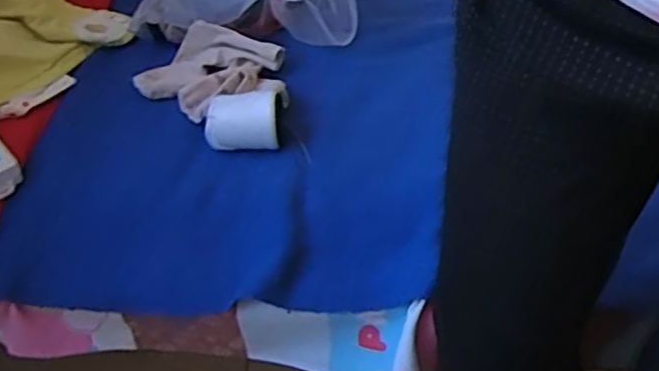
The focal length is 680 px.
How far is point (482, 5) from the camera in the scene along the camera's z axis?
1.494 feet

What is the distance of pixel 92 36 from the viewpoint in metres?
1.03

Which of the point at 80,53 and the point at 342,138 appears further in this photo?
the point at 80,53

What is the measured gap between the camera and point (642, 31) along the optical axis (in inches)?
15.97

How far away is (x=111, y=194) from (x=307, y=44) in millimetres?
355

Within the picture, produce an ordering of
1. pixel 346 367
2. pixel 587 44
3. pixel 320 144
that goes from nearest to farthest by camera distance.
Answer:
pixel 587 44
pixel 346 367
pixel 320 144

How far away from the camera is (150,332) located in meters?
0.81

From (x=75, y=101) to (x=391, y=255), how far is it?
496 mm

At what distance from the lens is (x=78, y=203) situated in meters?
0.85

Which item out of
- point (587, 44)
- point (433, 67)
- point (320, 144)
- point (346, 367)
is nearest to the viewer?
point (587, 44)

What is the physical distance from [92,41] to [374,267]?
57.6 cm

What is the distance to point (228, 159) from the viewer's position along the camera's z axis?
2.861 feet

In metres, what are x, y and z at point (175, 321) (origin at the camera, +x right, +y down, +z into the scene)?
(-0.174, 0.153, 0.771)

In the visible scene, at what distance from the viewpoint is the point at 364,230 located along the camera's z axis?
795 millimetres

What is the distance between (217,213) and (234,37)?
0.926 feet

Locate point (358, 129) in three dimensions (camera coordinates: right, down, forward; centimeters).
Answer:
(3.9, -7.4, 90.5)

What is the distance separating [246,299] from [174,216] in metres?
0.15

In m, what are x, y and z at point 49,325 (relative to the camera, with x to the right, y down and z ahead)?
(-0.322, 0.160, 0.783)

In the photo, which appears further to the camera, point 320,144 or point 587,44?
point 320,144

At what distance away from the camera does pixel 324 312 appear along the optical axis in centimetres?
74.2

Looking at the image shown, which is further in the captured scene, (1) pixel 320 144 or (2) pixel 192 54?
(2) pixel 192 54

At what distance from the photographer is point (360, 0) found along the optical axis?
3.488 ft

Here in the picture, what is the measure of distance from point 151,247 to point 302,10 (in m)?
0.40
